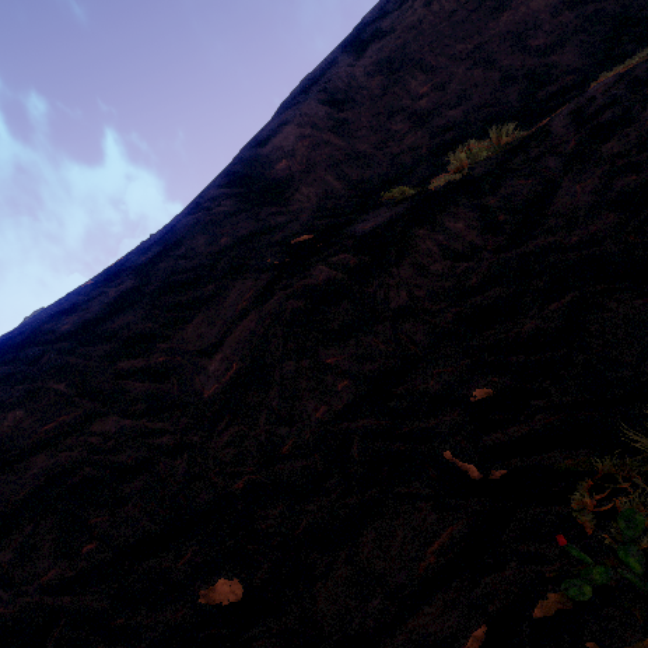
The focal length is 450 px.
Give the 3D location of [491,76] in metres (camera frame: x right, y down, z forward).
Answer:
(3.63, -5.24, 9.98)

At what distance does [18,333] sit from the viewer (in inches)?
319

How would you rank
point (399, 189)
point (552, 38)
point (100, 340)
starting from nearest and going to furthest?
point (100, 340)
point (399, 189)
point (552, 38)

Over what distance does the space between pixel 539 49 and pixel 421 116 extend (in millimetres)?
2684

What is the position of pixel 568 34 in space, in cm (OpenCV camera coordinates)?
(509, -592, 963)

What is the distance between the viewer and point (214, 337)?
631 cm

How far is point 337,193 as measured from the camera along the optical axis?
9.32 meters

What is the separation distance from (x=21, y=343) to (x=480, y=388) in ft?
23.8

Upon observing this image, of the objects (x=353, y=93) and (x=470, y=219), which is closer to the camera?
(x=470, y=219)

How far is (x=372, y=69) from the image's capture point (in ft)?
36.9

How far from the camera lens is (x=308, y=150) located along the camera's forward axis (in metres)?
10.2

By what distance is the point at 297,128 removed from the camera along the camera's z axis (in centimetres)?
1063

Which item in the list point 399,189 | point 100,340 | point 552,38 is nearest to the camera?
point 100,340

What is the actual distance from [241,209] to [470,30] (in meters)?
6.73

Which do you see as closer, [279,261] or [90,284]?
[279,261]

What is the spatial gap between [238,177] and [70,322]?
4507 millimetres

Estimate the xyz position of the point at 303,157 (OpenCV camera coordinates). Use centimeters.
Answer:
(-41, -354, 1018)

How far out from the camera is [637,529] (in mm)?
2518

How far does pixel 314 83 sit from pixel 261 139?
2604 millimetres

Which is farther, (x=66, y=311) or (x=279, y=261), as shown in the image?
(x=66, y=311)

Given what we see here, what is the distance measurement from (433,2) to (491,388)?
10.9 metres

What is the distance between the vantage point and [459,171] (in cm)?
759

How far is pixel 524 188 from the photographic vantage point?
20.6 ft
